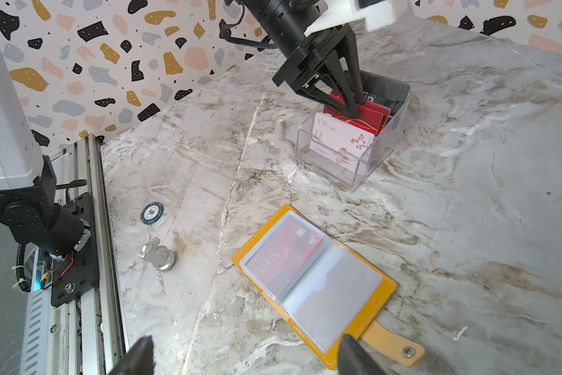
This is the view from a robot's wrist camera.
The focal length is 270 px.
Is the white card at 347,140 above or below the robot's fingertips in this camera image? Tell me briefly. In the camera image, the white card at 347,140 is above the robot's fingertips.
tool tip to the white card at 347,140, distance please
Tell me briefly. The gap between the jaw tips and the white card at 347,140 is about 31.5 cm.
